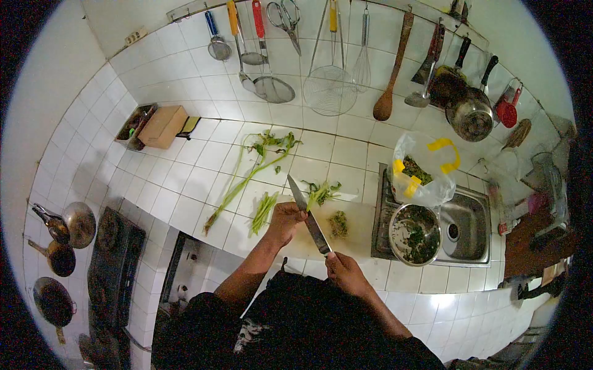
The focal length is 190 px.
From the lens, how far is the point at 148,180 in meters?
0.832

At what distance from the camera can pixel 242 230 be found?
680 mm

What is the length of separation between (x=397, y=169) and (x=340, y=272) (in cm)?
32.2

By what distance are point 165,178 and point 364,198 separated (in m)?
0.938

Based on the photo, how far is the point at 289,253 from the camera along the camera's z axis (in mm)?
644

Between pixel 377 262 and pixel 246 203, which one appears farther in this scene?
pixel 246 203

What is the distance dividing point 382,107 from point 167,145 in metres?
1.083

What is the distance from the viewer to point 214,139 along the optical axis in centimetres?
90.7

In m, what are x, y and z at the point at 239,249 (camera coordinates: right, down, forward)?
(-0.190, 0.246, 0.651)

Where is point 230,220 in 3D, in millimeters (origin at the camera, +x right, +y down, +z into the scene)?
(-235, 147, 697)

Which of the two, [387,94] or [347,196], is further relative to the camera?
[347,196]

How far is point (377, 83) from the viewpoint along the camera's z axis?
524mm

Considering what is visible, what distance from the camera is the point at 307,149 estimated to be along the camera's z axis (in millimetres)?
828

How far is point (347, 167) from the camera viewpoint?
2.542ft

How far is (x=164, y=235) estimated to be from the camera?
34.98 inches

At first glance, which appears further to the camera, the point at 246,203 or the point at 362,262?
the point at 246,203

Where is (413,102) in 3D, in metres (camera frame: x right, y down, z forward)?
(0.382, -0.251, 0.471)

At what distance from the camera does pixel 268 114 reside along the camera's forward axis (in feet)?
2.890

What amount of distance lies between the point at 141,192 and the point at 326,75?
104.6 centimetres

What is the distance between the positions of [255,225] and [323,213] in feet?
0.826

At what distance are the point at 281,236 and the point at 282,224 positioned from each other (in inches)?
1.14
